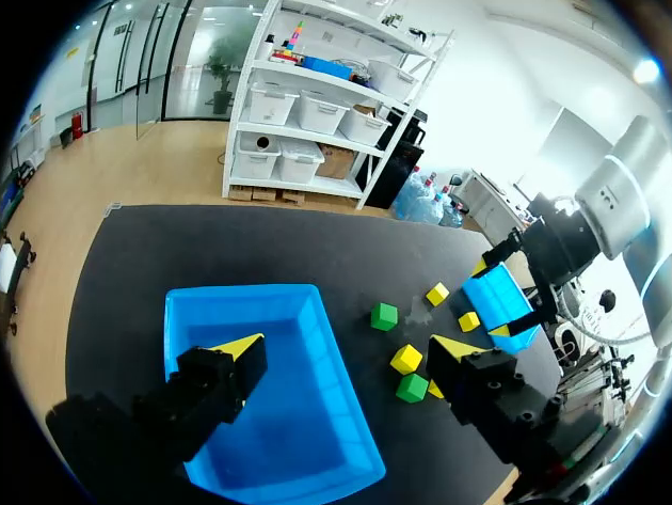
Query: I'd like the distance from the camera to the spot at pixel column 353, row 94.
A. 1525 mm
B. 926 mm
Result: A
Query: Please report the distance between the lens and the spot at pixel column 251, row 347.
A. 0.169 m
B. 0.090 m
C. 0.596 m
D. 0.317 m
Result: B
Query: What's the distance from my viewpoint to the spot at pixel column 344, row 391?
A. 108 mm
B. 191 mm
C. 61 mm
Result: B
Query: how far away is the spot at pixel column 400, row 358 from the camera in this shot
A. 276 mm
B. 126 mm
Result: A
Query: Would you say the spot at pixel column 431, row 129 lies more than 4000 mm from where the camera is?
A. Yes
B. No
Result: B
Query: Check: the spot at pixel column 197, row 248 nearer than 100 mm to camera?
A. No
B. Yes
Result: A
